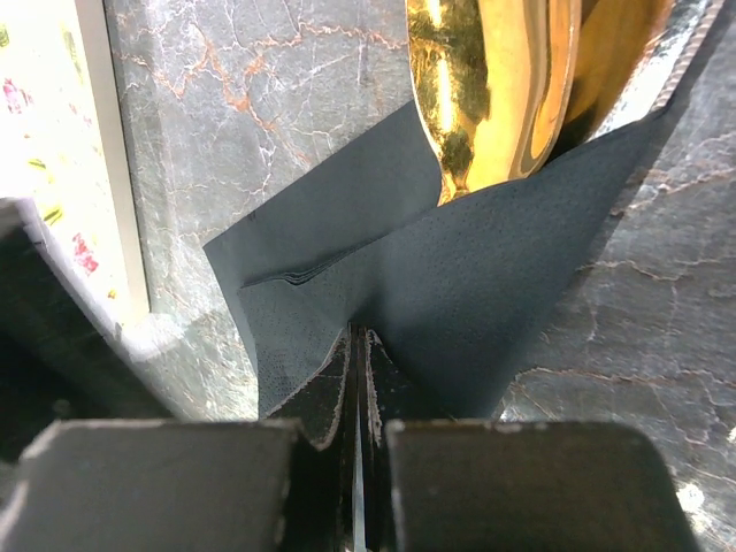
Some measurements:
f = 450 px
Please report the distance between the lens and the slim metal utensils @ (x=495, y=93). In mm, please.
83 mm
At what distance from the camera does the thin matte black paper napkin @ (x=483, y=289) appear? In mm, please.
108 mm
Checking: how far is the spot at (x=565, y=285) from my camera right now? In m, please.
0.097 m
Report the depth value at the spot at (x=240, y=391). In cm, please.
25.5 cm
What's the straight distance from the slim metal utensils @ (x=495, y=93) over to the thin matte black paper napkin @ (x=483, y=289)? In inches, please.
1.8 in
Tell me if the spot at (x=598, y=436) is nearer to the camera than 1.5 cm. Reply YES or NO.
NO
